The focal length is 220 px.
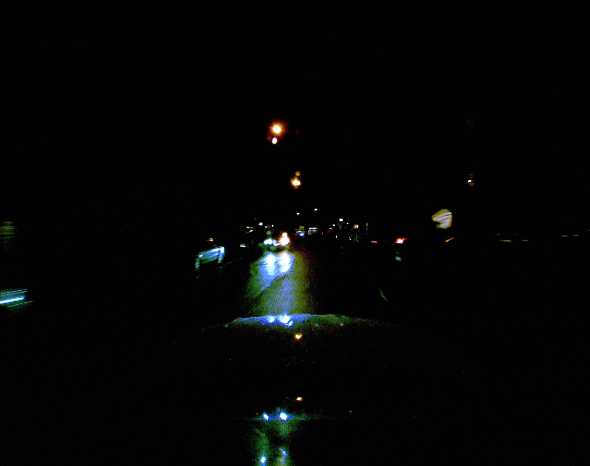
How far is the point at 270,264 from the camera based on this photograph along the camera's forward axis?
1045cm

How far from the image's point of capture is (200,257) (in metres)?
10.3

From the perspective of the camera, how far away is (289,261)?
11.4 metres

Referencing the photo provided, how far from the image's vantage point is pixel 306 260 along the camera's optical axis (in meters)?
10.9

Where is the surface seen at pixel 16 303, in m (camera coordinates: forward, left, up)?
(3.56, 4.57, -1.15)

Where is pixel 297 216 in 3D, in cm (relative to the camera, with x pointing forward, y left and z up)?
(4701, 35, 331)

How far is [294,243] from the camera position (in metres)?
46.9

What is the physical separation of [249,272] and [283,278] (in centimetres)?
202

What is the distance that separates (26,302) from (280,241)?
678 inches

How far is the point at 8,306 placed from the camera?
3.52 metres

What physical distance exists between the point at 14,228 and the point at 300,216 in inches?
1602

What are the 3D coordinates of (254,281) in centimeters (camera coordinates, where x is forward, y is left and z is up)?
(703, 144, -157)

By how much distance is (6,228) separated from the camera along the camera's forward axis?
7.53m

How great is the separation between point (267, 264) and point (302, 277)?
137 inches

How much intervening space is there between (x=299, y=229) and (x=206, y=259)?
36671mm

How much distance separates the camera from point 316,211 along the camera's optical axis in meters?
48.6

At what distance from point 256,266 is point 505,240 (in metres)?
19.5

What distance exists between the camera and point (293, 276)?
7.47 metres
